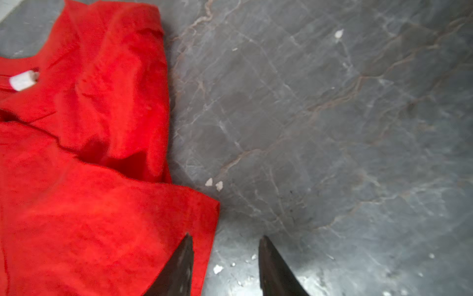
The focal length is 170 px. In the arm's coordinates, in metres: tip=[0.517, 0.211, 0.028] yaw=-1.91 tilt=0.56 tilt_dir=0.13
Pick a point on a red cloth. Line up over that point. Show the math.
Red cloth: pixel (97, 217)
Spot straight below the gripper: (231, 231)
Gap right in the image: about -0.093 m
Gap up in the image: about 0.005 m
Image right, in the arm's axes = (cos(yaw), sin(yaw)) = (cos(-1.91), sin(-1.91)) = (-0.333, -0.943)
Image up, in the arm's axes = (-sin(yaw), cos(yaw)) = (0.943, -0.333)
Move = gap right * image right + gap up * image up = -0.093 * (-0.333, -0.943) + 0.005 * (0.943, -0.333) = (0.036, 0.086) m
Goal = tip + move = (0.517, 0.211) + (0.036, 0.086) = (0.553, 0.297) m
Distance to move = sqrt(0.036^2 + 0.086^2) = 0.093 m
Lined up to begin with (within 0.02 m)? 0.093 >= 0.02, so no
